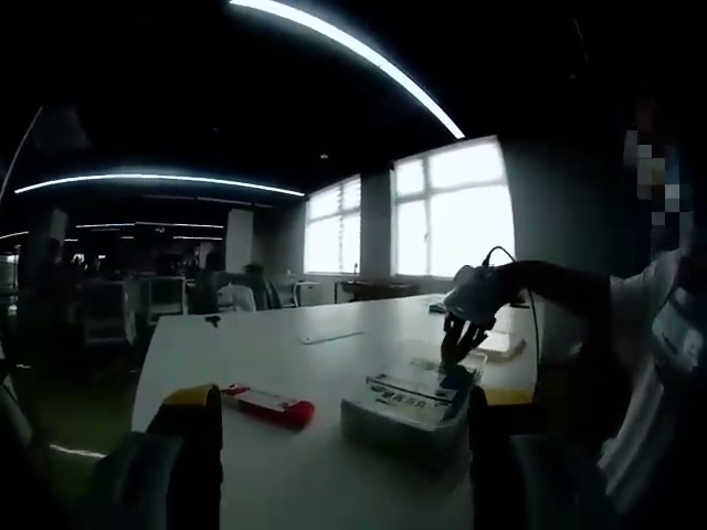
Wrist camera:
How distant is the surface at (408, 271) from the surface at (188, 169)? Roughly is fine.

Roughly 4.1 m.

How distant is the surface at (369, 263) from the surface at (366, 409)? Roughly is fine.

Roughly 3.5 m.

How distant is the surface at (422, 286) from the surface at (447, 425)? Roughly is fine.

Roughly 2.9 m.

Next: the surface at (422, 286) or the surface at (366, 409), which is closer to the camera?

The surface at (366, 409).

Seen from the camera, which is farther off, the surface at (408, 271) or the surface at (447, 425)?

The surface at (408, 271).

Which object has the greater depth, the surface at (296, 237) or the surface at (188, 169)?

The surface at (296, 237).

